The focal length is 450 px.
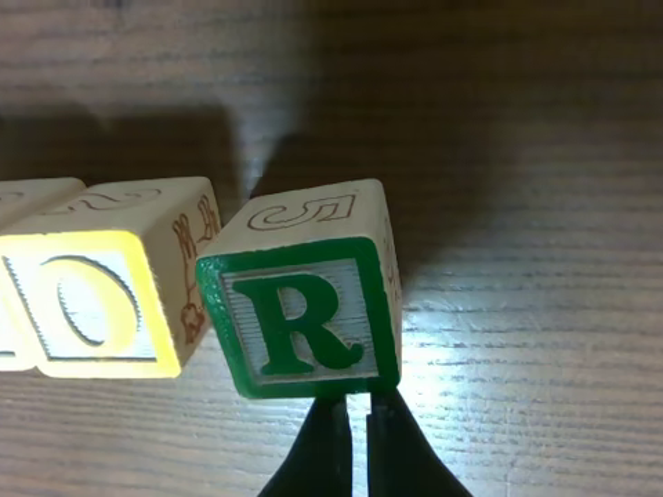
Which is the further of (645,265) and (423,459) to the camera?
(645,265)

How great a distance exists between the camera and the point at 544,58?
79 millimetres

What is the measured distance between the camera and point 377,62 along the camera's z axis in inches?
3.28

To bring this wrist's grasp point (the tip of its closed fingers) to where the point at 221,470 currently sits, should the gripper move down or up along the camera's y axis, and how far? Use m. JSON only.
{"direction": "down", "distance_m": 0.033}

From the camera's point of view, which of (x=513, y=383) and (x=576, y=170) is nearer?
(x=576, y=170)

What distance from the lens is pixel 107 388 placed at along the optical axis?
129 mm

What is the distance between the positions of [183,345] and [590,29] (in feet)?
0.300

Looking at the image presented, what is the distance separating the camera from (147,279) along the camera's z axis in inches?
2.93

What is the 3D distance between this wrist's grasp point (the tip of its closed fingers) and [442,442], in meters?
0.041

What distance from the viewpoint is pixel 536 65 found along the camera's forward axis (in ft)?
0.260

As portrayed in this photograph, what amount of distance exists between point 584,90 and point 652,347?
61 millimetres

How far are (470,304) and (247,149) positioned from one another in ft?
0.196

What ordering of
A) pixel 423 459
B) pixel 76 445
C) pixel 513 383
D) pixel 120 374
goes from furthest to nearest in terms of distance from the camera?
pixel 76 445 → pixel 513 383 → pixel 120 374 → pixel 423 459

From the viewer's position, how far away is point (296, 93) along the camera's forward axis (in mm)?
88

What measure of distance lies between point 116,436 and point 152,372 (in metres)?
0.073

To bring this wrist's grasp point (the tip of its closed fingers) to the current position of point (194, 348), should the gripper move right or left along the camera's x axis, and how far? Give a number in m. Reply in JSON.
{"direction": "left", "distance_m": 0.029}

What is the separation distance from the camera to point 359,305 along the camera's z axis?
0.243 ft

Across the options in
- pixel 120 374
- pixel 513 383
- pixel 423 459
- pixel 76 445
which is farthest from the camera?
pixel 76 445

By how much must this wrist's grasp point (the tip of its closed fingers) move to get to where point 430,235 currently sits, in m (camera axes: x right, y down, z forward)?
(0.018, -0.037, 0.001)

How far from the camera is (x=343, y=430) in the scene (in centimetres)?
7.2

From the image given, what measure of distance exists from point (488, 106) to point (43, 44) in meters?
0.089

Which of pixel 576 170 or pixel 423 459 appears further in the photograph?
pixel 576 170

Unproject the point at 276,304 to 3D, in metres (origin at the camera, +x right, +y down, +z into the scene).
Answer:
(-0.009, 0.009, 0.076)

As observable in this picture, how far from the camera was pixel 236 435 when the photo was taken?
13.0 centimetres

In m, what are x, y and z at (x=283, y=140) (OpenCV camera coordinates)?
(-0.010, -0.022, 0.092)

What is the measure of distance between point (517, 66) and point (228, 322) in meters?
0.069

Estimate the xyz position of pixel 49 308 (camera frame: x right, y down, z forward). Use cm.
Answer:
(-5.0, 1.1, 8.0)
